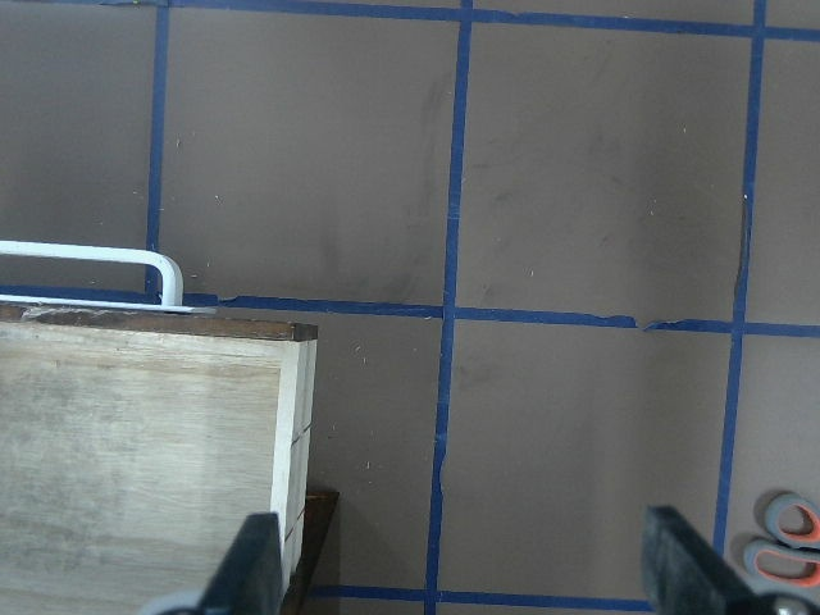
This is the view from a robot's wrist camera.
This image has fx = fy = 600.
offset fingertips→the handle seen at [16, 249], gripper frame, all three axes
left 0.237 m / up 0.073 m / forward 0.180 m

